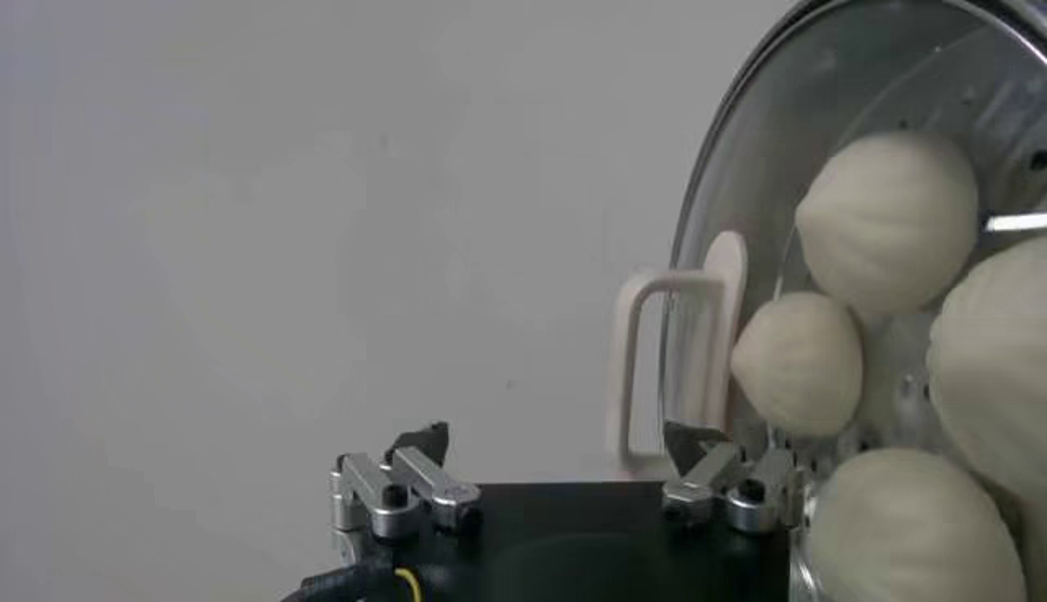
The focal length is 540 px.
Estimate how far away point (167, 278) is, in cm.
51.0
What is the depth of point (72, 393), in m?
0.51
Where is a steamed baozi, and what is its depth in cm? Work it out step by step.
Pixel: (889, 205)
Endpoints: (886, 133), (886, 311)
Apparent span = 311 - 133 = 178 px
Actual span ≈ 7.4 cm
Distance = focal length * actual span / apparent span = 540 * 7.4 / 178 = 22.4 cm
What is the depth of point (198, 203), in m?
0.51
